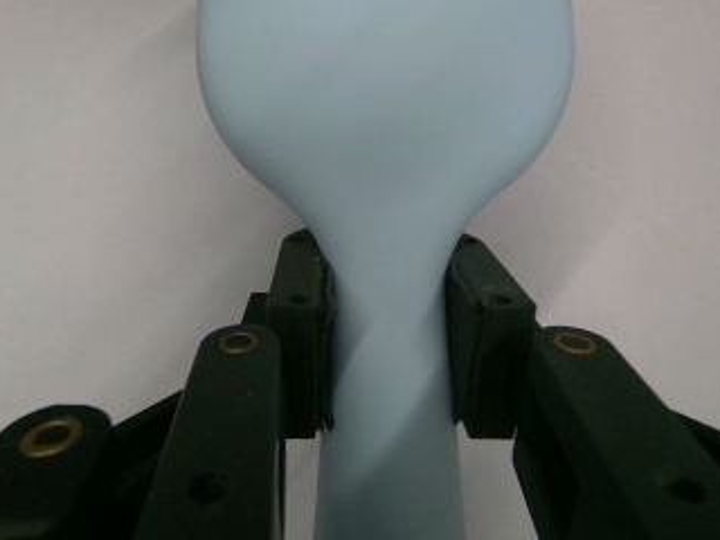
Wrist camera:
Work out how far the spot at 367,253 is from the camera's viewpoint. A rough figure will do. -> roughly 9 centimeters
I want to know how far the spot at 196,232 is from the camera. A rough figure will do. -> roughly 15 centimeters
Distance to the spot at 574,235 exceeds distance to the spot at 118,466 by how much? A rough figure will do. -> roughly 9 centimeters
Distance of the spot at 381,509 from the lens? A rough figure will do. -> roughly 8 centimeters
